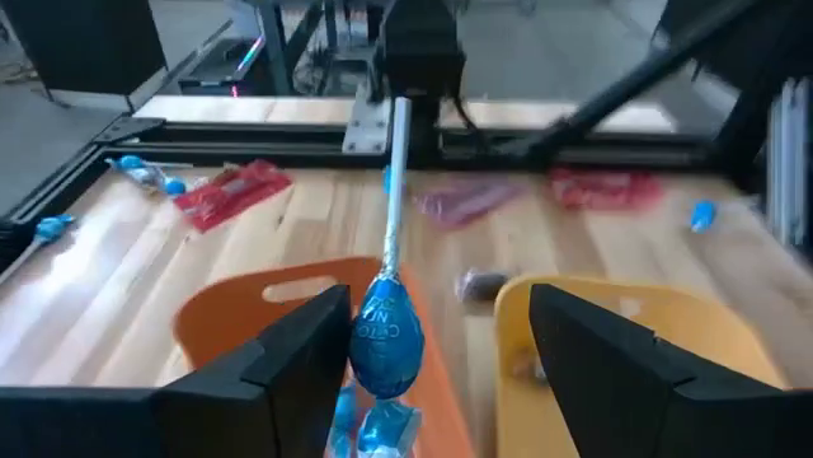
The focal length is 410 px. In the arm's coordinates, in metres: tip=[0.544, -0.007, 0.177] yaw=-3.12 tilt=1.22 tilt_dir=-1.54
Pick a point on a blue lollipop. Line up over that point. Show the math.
Blue lollipop: pixel (382, 333)
Where the gripper would land: below the picture
Error right in the picture ≈ -0.016 m
Error up in the picture ≈ -0.014 m (as if seen from straight overhead; perspective puts the point's pixel above the landing spot)
Picture right, in the arm's axes = (cos(yaw), sin(yaw)) = (cos(-3.12), sin(-3.12)) = (-1.000, -0.022)
Picture up, in the arm's axes = (-sin(yaw), cos(yaw)) = (0.022, -1.000)
Move = error right * picture right + error up * picture up = -0.016 * (-1.000, -0.022) + (-0.014) * (0.022, -1.000) = (0.016, 0.014) m
Goal = tip + move = (0.544, -0.007) + (0.016, 0.014) = (0.560, 0.007) m
Length of the move = sqrt(0.016^2 + 0.014^2) = 0.021 m
Lined up to begin with (within 0.02 m)? 0.021 >= 0.02, so no
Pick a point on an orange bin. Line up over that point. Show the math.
Orange bin: pixel (241, 317)
Where the gripper would land: below the picture
Error right in the picture ≈ -0.122 m
Error up in the picture ≈ 0.097 m
Picture right, in the arm's axes = (cos(yaw), sin(yaw)) = (cos(-3.12), sin(-3.12)) = (-1.000, -0.022)
Picture up, in the arm's axes = (-sin(yaw), cos(yaw)) = (0.022, -1.000)
Move = error right * picture right + error up * picture up = -0.122 * (-1.000, -0.022) + 0.097 * (0.022, -1.000) = (0.124, -0.094) m
Goal = tip + move = (0.544, -0.007) + (0.124, -0.094) = (0.668, -0.101) m
Length of the move = sqrt(0.124^2 + (-0.094)^2) = 0.156 m
Lined up to begin with (within 0.02 m)? 0.156 >= 0.02, so no
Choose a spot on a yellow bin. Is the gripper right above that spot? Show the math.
Yellow bin: pixel (712, 337)
Where the gripper would land: below the picture
Error right in the picture ≈ 0.171 m
Error up in the picture ≈ 0.076 m
Picture right, in the arm's axes = (cos(yaw), sin(yaw)) = (cos(-3.12), sin(-3.12)) = (-1.000, -0.022)
Picture up, in the arm's axes = (-sin(yaw), cos(yaw)) = (0.022, -1.000)
Move = error right * picture right + error up * picture up = 0.171 * (-1.000, -0.022) + 0.076 * (0.022, -1.000) = (-0.169, -0.080) m
Goal = tip + move = (0.544, -0.007) + (-0.169, -0.080) = (0.375, -0.087) m
Length of the move = sqrt((-0.169)^2 + (-0.080)^2) = 0.187 m
Lined up (within 0.02 m)? 0.187 >= 0.02, so no
